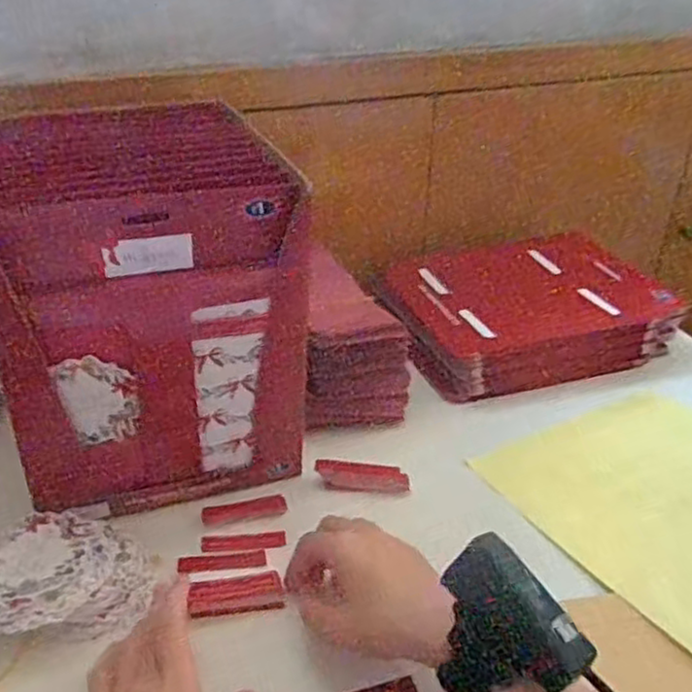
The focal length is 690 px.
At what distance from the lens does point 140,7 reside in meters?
0.633

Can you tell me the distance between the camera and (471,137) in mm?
812

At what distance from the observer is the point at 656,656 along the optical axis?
432 millimetres

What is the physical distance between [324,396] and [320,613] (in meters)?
0.222

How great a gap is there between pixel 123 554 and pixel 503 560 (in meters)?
0.250

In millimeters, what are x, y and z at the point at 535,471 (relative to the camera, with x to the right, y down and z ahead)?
(154, 103, 581)

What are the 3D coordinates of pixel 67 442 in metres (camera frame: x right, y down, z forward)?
(-0.187, 0.065, 0.453)

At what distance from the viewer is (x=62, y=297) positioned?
407 mm

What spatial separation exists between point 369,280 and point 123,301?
15.12 inches

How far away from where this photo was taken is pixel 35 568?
0.417m

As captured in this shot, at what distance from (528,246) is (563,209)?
0.183 feet

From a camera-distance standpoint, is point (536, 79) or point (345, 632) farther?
point (536, 79)

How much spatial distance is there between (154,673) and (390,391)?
12.50 inches

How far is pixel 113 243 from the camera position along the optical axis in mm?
415

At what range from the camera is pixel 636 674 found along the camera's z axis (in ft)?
1.397

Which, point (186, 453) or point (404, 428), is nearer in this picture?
point (186, 453)

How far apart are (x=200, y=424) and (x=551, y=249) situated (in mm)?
482

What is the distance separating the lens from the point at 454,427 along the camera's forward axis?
2.050 ft

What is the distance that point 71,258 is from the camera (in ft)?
1.326

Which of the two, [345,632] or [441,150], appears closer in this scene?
[345,632]

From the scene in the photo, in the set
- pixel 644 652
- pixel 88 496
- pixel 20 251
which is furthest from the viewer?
pixel 88 496

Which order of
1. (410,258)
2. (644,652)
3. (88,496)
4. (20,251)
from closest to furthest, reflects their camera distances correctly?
(20,251)
(644,652)
(88,496)
(410,258)

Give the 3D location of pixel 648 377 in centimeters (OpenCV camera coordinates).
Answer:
(29.7, 3.1, 70.7)
